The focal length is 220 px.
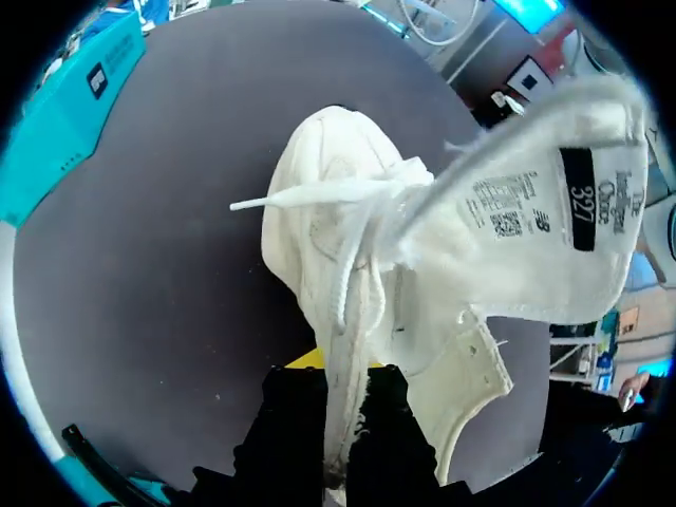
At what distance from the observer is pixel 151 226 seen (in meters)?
0.15

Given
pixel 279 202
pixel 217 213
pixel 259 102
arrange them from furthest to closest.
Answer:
pixel 259 102 > pixel 217 213 > pixel 279 202

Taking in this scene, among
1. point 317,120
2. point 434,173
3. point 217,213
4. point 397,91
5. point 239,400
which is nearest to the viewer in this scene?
point 317,120

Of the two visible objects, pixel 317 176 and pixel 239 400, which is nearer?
pixel 317 176

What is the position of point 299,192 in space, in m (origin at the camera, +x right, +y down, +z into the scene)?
(-0.016, -0.029, 0.095)

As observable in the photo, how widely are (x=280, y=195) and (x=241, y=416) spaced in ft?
0.57

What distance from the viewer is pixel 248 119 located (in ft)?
0.64

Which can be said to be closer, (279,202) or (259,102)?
(279,202)

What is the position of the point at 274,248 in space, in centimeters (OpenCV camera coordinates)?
(-3.9, -0.6, 13.8)

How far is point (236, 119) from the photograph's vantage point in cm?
19.1

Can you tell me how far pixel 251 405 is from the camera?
146mm

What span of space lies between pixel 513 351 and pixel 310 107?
431mm

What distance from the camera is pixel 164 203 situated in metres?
0.16

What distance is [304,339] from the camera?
0.555ft

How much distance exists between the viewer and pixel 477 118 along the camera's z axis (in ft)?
4.34

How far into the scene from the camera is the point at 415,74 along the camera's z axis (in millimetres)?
300

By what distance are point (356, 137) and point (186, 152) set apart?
0.576ft

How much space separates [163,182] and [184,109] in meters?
0.11

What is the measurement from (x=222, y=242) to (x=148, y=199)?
0.10 m

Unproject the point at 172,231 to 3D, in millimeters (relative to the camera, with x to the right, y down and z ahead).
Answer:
(-142, -24, 156)

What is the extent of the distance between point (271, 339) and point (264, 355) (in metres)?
0.01

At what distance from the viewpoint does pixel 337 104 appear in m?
0.23

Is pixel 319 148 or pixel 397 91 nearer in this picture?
pixel 319 148
